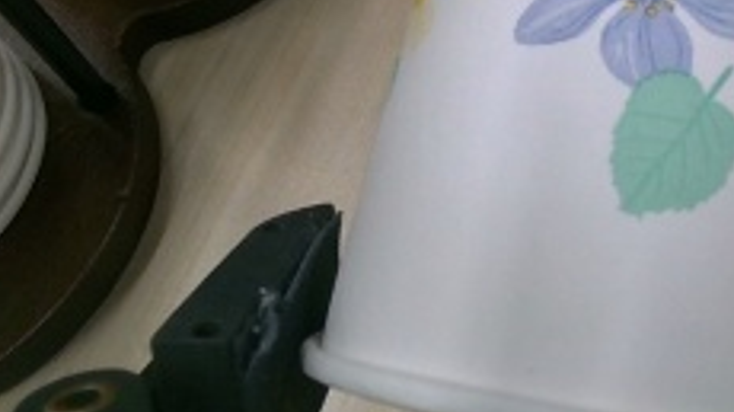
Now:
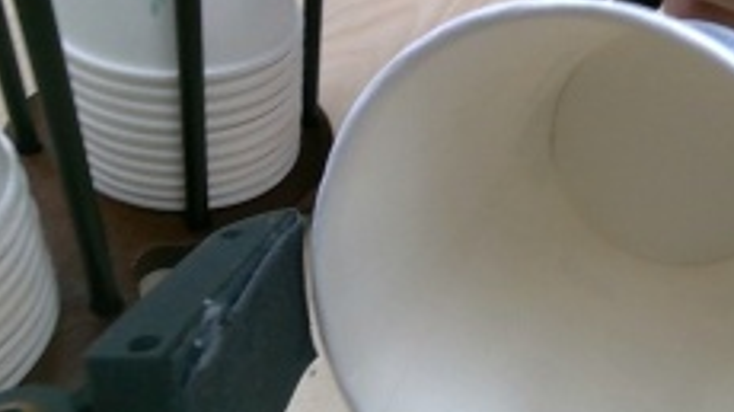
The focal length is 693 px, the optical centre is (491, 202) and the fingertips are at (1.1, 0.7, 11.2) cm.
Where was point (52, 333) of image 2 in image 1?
[42, 142]
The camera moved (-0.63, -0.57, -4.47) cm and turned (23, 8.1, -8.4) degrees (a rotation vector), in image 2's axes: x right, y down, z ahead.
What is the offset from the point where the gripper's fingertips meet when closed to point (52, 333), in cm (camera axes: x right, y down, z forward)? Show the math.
Match in image 1: (42, 142)
Lens distortion: small
With the camera's turn undone = (42, 142) rotated by (-23, -8.1, 8.4) degrees = (-135, 352)
Disparity in x = -135 - 52 = -187 px
Pixels from centre = -135 - 491 = -626 px
Depth = (focal length * move right - pixels from centre * move ahead) / disparity = (693 * (-0.63) - (-626) * (-4.47)) / (-187) = (-436.59 - 2798.22) / (-187) = -3234.81 / (-187) = 17.3 cm
Right of the camera = (x - centre x) * depth / focal length = (52 - 491) * 17.3 / 693 = -11.0 cm
Down from the camera = (y - centre y) * depth / focal length = (333 - 202) * 17.3 / 693 = 3.3 cm
Offset = (right, down, depth) - fingertips = (-11.0, 3.3, 17.3) - (1.1, 0.7, 11.2) = (-12.1, 2.6, 6.1) cm
Between the fingers? no
